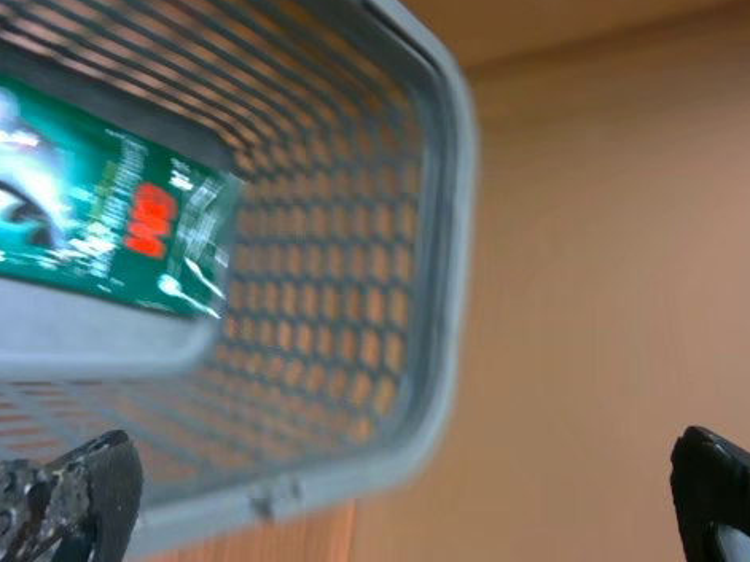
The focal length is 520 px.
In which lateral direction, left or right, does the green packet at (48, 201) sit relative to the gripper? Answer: That's left.
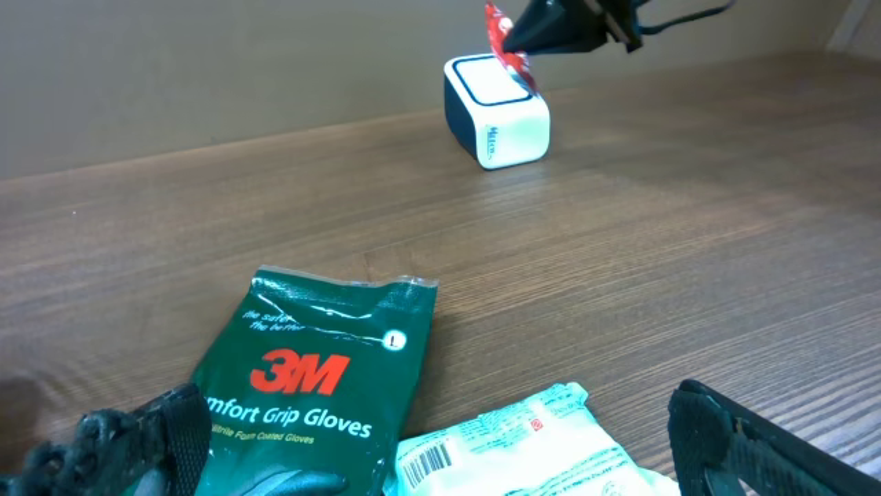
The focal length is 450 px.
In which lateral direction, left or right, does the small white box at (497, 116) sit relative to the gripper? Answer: That's right.
